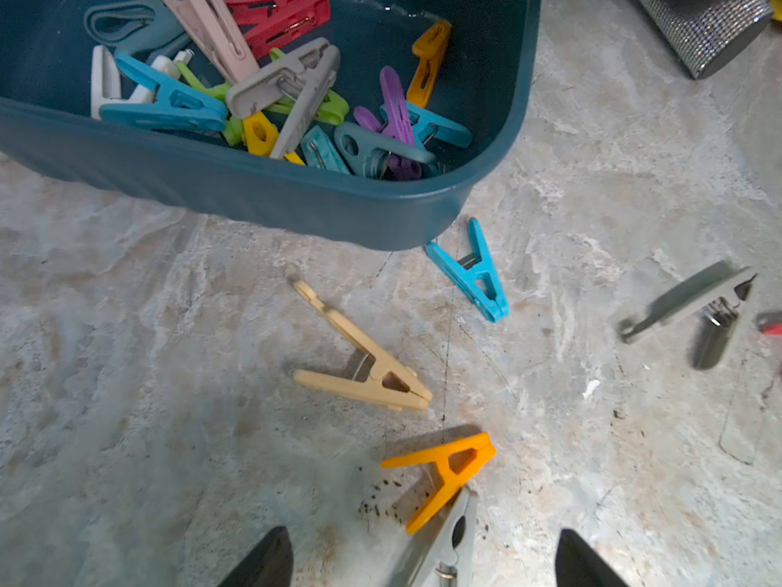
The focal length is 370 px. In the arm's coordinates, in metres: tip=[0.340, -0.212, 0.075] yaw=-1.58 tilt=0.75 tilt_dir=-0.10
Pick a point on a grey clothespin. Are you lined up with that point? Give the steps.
Grey clothespin: pixel (445, 563)
Where the gripper would land if it went straight down: (411, 498)
Offset right in the picture ≈ 0.014 m
Offset up in the picture ≈ -0.023 m
Picture right, in the arm's axes = (cos(yaw), sin(yaw)) = (cos(-1.58), sin(-1.58)) = (-0.009, -1.000)
Picture up, in the arm's axes = (-sin(yaw), cos(yaw)) = (1.000, -0.009)
Move = offset right × picture right + offset up × picture up = 0.014 × (-0.009, -1.000) + (-0.023) × (1.000, -0.009) = (-0.023, -0.014) m
Goal = tip + move = (0.340, -0.212) + (-0.023, -0.014) = (0.317, -0.226) m
Length of the move = √((-0.023)² + (-0.014)²) = 0.027 m
Lined up (within 0.02 m)? 0.027 ≥ 0.02, so no
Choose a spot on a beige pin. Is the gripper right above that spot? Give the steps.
Beige pin: pixel (383, 370)
Where the gripper would land if it went straight down: (411, 498)
Offset right in the picture ≈ -0.012 m
Offset up in the picture ≈ 0.050 m
Picture right, in the arm's axes = (cos(yaw), sin(yaw)) = (cos(-1.58), sin(-1.58)) = (-0.009, -1.000)
Picture up, in the arm's axes = (-sin(yaw), cos(yaw)) = (1.000, -0.009)
Move = offset right × picture right + offset up × picture up = -0.012 × (-0.009, -1.000) + 0.050 × (1.000, -0.009) = (0.050, 0.012) m
Goal = tip + move = (0.340, -0.212) + (0.050, 0.012) = (0.390, -0.200) m
Length of the move = √(0.050² + 0.012²) = 0.051 m
Lined up (within 0.02 m)? 0.051 ≥ 0.02, so no
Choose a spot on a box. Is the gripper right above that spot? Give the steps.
Box: pixel (223, 182)
Where the gripper would land if it went straight down: (411, 498)
Offset right in the picture ≈ -0.071 m
Offset up in the picture ≈ 0.107 m
Picture right, in the arm's axes = (cos(yaw), sin(yaw)) = (cos(-1.58), sin(-1.58)) = (-0.009, -1.000)
Picture up, in the arm's axes = (-sin(yaw), cos(yaw)) = (1.000, -0.009)
Move = offset right × picture right + offset up × picture up = -0.071 × (-0.009, -1.000) + 0.107 × (1.000, -0.009) = (0.108, 0.070) m
Goal = tip + move = (0.340, -0.212) + (0.108, 0.070) = (0.448, -0.142) m
Length of the move = √(0.108² + 0.070²) = 0.129 m
Lined up (within 0.02 m)? 0.129 ≥ 0.02, so no
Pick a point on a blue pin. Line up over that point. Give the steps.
Blue pin: pixel (475, 273)
Where the gripper would land if it went straight down: (411, 498)
Offset right in the picture ≈ 0.030 m
Offset up in the picture ≈ 0.093 m
Picture right, in the arm's axes = (cos(yaw), sin(yaw)) = (cos(-1.58), sin(-1.58)) = (-0.009, -1.000)
Picture up, in the arm's axes = (-sin(yaw), cos(yaw)) = (1.000, -0.009)
Move = offset right × picture right + offset up × picture up = 0.030 × (-0.009, -1.000) + 0.093 × (1.000, -0.009) = (0.093, -0.031) m
Goal = tip + move = (0.340, -0.212) + (0.093, -0.031) = (0.433, -0.243) m
Length of the move = √(0.093² + (-0.031)²) = 0.098 m
Already lined up (within 0.02 m)? 0.098 ≥ 0.02, so no
